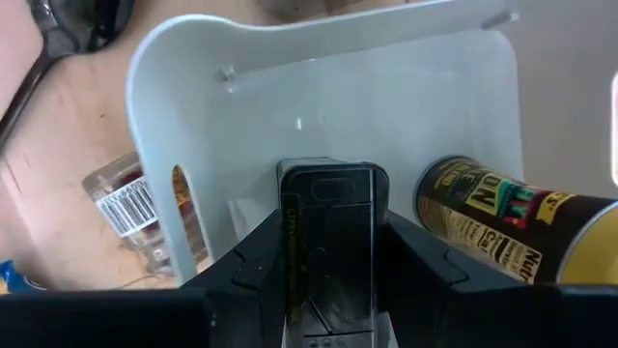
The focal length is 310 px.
The distance between the camera and the spot at (366, 329) comes out to 8 cm.
The distance between the camera and the spot at (360, 95) comes out to 17 cm.
The distance between the camera and the spot at (366, 242) comes out to 8 cm.
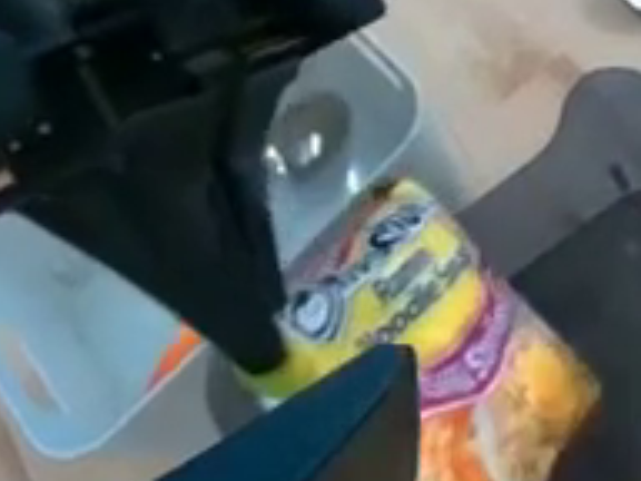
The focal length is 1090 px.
The distance between the camera and the spot at (211, 335) comes out to 30 cm.
The distance between the camera and the spot at (492, 222) comes out to 47 cm.
The distance between the camera and the spot at (51, 409) comes out to 47 cm.
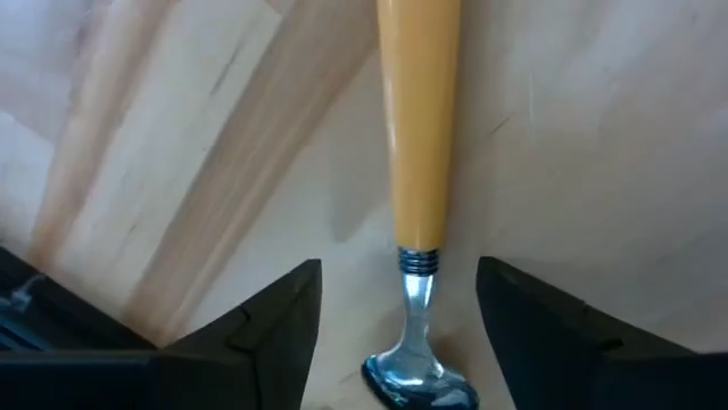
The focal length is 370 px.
The distance between the camera and the spot at (520, 146) comes out to 9 cm.
The distance between the camera and the spot at (50, 99) comes out to 11 cm.
The distance between the camera and the spot at (646, 156) comes out to 8 cm.
